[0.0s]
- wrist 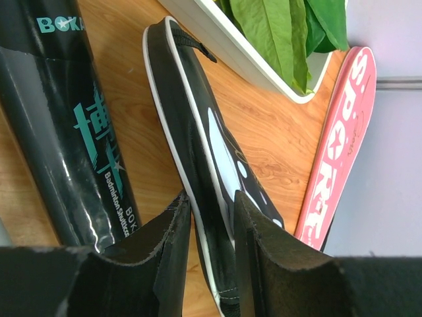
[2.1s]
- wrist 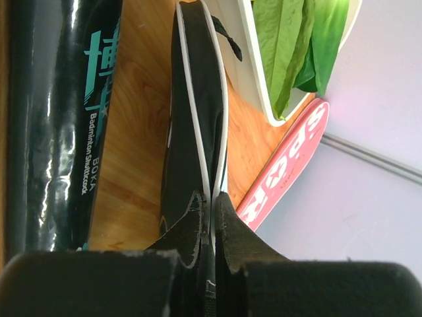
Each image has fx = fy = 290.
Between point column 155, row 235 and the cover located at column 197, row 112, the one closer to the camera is the cover located at column 197, row 112.
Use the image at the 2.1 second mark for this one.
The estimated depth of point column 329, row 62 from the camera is 15.0 inches.
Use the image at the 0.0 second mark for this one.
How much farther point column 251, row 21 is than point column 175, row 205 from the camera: 7.6 inches.
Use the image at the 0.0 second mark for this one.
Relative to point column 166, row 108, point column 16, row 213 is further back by 3.1 inches.
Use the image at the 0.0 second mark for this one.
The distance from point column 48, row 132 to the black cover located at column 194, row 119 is 3.9 inches.
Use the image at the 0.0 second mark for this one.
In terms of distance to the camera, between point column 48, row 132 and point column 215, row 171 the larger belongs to point column 48, row 132.
